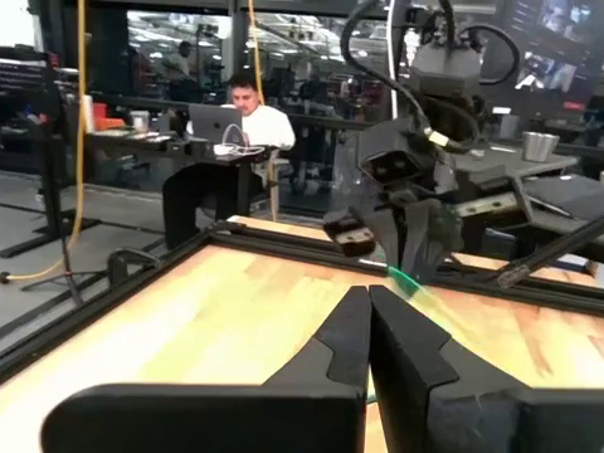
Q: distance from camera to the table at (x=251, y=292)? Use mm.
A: 600 mm.
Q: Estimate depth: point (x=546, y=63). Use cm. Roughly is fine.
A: 96 cm.
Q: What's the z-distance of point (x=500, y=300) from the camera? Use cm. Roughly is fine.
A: 63 cm.
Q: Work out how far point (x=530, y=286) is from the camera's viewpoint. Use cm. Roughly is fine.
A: 65 cm.
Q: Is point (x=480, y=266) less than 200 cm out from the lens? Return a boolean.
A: True
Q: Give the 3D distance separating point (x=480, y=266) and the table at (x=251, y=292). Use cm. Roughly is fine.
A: 42 cm.
